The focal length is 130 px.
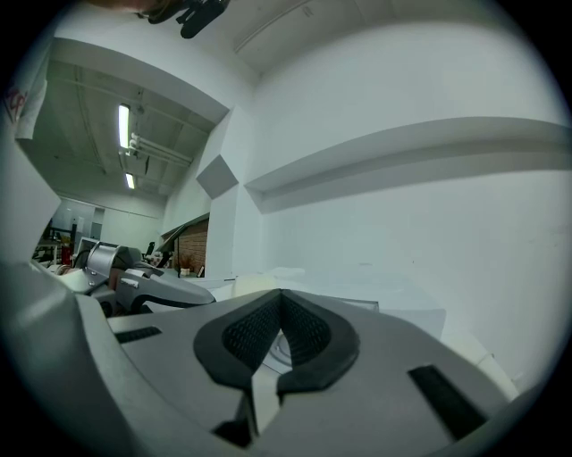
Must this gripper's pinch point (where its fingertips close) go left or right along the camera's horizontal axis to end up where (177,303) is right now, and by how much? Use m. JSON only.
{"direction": "left", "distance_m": 0.100}

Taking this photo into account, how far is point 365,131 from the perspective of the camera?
389mm

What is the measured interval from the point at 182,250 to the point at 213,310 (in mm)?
2711

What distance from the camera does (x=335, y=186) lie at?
1.986ft

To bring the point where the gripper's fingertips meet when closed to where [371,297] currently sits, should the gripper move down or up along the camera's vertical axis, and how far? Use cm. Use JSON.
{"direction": "down", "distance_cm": 6.8}

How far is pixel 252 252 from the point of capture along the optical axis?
0.77 m

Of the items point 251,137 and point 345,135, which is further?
point 251,137

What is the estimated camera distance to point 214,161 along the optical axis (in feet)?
2.39

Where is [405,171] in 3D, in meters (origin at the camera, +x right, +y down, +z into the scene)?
(0.491, -0.210, 0.421)

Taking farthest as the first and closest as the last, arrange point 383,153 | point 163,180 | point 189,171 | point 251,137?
point 163,180 → point 189,171 → point 251,137 → point 383,153

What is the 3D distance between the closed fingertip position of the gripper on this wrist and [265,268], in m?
0.71

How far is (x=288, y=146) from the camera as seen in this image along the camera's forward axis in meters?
0.61

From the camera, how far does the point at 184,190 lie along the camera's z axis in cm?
218.7

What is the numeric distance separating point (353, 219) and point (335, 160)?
27.3cm

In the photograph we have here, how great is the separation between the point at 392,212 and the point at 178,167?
4.42 metres

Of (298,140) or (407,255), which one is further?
(298,140)

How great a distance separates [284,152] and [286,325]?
2.236 ft

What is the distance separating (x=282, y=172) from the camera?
664 millimetres

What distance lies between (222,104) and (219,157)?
0.57 m

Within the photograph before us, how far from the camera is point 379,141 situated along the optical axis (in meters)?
0.40

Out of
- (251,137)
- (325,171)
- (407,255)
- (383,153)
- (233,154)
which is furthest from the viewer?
(251,137)

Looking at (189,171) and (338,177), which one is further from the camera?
(189,171)

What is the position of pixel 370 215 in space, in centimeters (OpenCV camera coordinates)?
(34.7, -3.1, 49.2)

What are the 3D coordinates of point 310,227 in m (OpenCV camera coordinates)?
(0.127, 0.019, 0.651)

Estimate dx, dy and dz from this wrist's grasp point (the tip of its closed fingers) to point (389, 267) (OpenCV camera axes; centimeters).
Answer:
(39.7, 11.1, 30.9)

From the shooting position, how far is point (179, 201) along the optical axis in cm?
235.9
